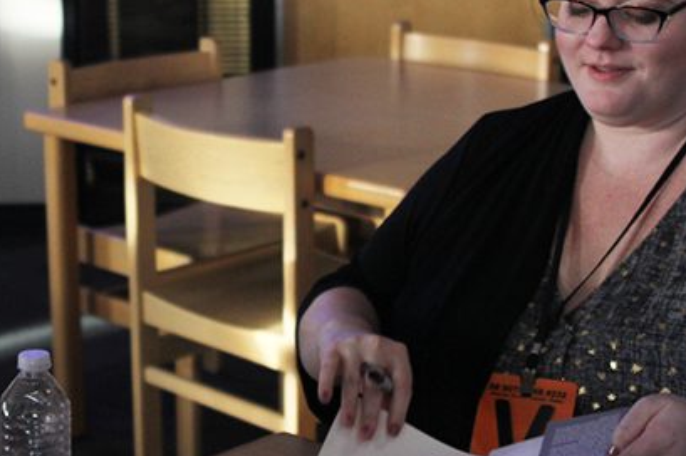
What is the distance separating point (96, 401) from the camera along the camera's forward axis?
3827mm

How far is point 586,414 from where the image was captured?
5.20 feet

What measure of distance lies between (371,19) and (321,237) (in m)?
1.98

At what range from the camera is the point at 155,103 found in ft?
11.4

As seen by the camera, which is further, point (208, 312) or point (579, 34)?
point (208, 312)

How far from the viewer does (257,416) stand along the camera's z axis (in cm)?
291

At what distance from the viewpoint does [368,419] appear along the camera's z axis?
1529mm

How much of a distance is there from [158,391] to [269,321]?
0.33 metres

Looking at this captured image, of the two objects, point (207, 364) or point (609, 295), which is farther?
point (207, 364)

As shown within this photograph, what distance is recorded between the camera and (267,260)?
325cm

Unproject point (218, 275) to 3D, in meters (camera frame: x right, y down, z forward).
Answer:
(-0.24, 0.09, 3.17)

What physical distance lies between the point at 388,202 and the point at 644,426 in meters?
1.31

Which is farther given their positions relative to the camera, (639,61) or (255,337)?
(255,337)

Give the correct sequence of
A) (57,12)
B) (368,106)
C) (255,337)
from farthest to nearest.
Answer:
(57,12) > (368,106) > (255,337)

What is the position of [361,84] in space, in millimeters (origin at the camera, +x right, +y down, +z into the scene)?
(40, -315, 3644)

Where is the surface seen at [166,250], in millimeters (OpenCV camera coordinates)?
(-360, 46, 3385)

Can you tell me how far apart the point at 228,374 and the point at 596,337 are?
2.37m

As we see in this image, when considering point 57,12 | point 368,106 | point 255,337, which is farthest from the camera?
point 57,12

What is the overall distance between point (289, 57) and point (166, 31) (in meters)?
0.41

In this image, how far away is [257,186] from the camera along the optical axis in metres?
2.74

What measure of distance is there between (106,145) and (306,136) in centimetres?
63

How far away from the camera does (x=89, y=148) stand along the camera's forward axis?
5467 mm

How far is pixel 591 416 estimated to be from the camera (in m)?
1.45
